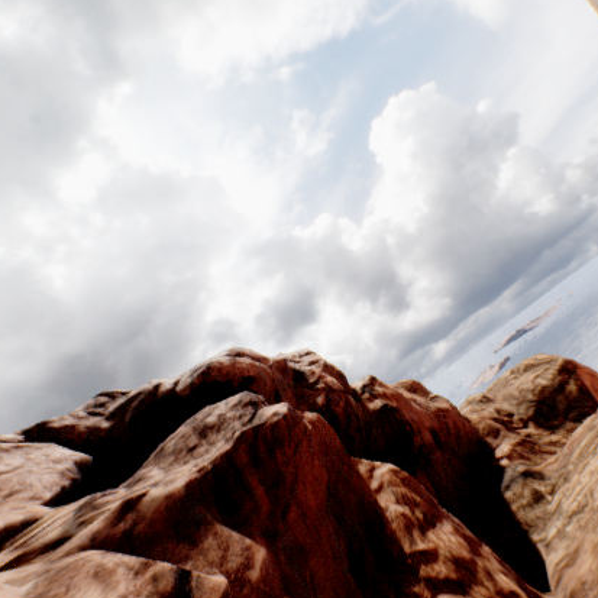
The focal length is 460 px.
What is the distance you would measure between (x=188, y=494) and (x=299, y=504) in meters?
2.77

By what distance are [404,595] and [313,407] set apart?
26.5 feet

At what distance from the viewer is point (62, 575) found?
154 inches

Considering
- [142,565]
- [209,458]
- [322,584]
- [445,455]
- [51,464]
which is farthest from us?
[445,455]

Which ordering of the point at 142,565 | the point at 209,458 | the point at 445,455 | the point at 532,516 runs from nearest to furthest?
the point at 142,565 < the point at 209,458 < the point at 532,516 < the point at 445,455

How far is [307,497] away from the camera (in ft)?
31.4

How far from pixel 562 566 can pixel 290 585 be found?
29.3 feet

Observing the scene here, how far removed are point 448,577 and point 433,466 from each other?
28.2 feet

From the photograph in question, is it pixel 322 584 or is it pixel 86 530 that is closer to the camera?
pixel 86 530

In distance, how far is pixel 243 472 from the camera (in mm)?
8984

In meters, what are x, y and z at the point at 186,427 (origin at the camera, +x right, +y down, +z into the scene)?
(-2.64, 3.08, 11.32)

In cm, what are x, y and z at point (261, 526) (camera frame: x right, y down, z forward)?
(-61, 394, 813)

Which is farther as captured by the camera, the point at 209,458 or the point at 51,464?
the point at 51,464

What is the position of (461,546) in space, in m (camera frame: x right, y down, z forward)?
(3.85, 5.82, 10.70)

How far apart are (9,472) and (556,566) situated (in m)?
13.3

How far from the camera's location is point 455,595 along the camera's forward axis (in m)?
9.02

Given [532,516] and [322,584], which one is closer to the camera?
[322,584]

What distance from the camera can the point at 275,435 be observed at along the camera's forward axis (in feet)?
33.0

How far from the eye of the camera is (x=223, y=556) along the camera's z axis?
653 cm

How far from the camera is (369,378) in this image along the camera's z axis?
2131 cm

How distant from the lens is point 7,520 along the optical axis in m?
7.19

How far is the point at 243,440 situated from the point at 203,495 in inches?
72.1

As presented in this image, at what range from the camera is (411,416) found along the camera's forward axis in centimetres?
1966
